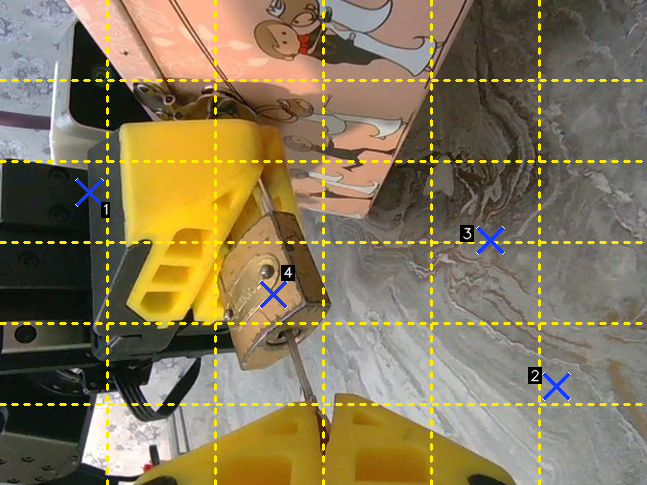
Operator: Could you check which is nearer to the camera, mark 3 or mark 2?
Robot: Mark 2
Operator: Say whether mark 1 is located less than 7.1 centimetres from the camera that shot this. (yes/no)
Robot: No
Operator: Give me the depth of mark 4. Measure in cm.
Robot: 10.8 centimetres
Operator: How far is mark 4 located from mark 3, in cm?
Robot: 8.9 centimetres
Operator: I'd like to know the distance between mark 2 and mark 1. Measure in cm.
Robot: 14.4 centimetres
